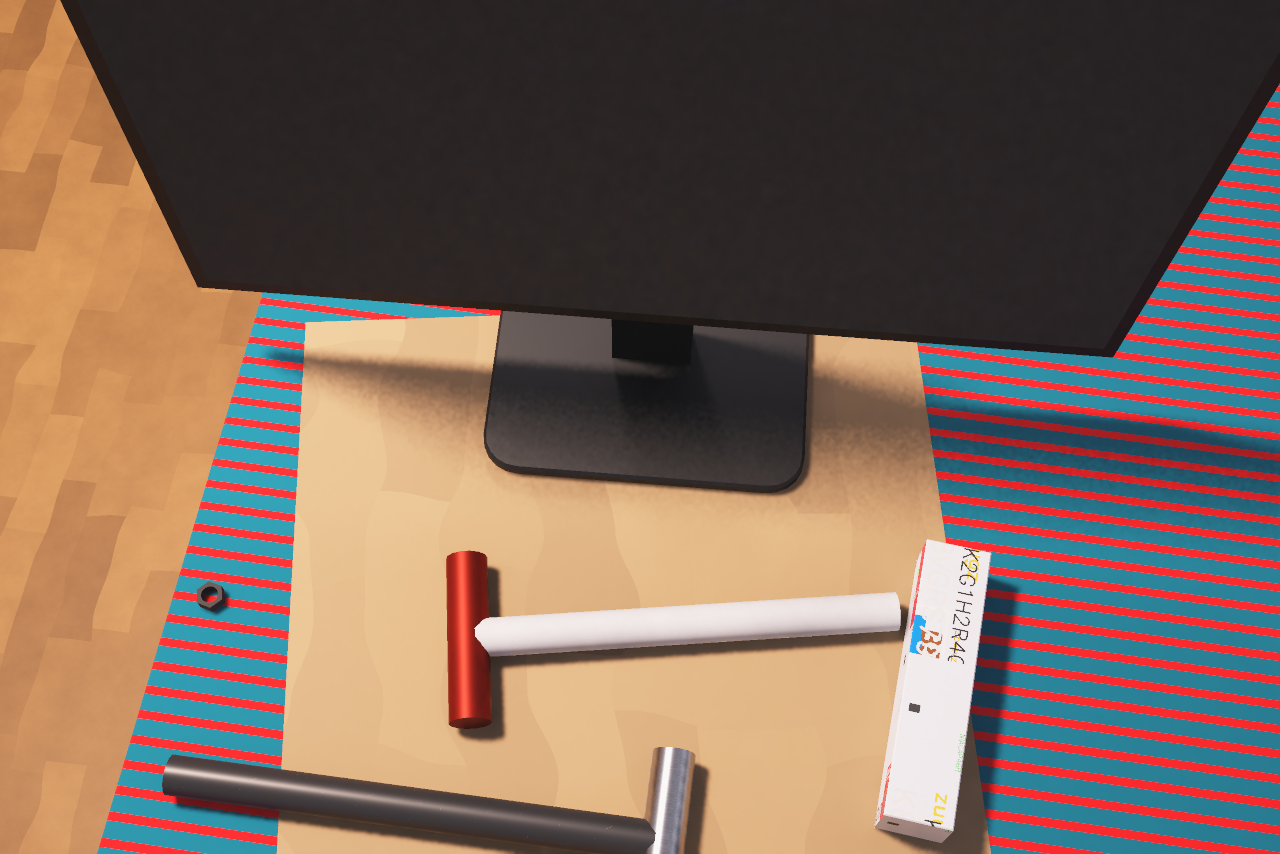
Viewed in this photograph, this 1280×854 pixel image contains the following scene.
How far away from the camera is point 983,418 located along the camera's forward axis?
3.491 ft

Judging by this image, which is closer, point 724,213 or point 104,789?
point 724,213

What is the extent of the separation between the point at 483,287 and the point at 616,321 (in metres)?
0.098

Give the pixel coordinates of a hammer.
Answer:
[622,629]

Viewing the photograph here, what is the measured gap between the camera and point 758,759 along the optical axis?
95.7 centimetres

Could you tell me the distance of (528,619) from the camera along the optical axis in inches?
38.24

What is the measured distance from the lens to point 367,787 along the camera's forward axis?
3.029 feet

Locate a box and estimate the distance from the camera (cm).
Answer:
(934, 692), 93.8 cm

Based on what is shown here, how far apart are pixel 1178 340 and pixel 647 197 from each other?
17.56 inches

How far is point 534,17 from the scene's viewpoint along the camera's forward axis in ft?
2.437

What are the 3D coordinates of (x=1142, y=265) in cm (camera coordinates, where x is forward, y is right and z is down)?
(89.4, 29.4, -9.5)

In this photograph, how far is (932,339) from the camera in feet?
3.254

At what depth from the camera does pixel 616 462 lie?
40.74 inches

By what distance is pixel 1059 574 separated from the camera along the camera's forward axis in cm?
101.4

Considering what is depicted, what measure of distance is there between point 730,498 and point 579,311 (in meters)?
0.164

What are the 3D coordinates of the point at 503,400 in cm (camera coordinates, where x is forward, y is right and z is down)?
(105.4, -9.4, -1.8)

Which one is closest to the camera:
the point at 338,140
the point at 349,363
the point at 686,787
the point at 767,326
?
the point at 338,140

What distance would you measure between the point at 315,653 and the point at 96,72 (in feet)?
1.263
